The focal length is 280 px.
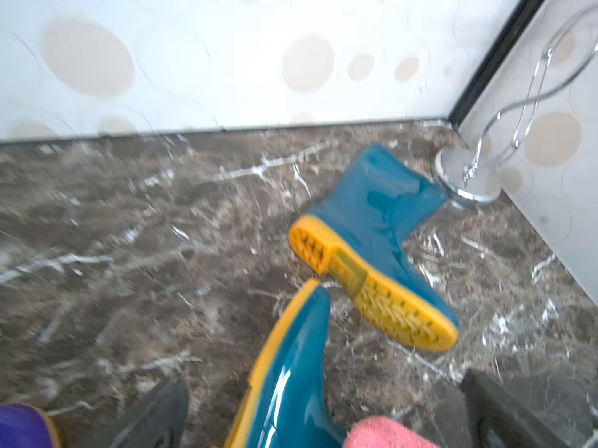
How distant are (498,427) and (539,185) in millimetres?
698

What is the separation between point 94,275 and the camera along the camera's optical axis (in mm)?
366

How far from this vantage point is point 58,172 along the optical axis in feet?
1.444

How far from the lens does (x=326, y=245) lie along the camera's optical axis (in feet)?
1.192

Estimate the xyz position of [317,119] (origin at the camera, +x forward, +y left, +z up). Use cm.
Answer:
(62.7, -4.5, 21.6)

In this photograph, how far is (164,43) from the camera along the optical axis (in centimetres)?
44.4

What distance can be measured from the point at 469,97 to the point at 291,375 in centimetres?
73.6

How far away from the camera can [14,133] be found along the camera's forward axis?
0.480m

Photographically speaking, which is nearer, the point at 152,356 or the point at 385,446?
the point at 385,446

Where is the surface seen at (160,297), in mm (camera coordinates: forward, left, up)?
(362, 166, -85)

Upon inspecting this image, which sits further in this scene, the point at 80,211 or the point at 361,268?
the point at 80,211

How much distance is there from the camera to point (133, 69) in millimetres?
460

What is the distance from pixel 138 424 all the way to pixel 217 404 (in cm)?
27.3

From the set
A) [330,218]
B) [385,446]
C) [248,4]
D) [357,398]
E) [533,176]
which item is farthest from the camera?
[533,176]

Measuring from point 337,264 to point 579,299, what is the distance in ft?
1.459

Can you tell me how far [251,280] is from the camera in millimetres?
389

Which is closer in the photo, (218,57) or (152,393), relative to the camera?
(152,393)

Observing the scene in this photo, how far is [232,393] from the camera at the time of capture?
0.315 meters

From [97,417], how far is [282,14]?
1.775 feet

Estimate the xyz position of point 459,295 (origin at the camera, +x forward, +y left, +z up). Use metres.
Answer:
(0.418, -0.252, -0.105)

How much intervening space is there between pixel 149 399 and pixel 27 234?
421mm

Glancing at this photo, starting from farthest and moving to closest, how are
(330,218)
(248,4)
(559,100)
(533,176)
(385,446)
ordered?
1. (533,176)
2. (559,100)
3. (248,4)
4. (330,218)
5. (385,446)

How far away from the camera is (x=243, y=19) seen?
44.6cm
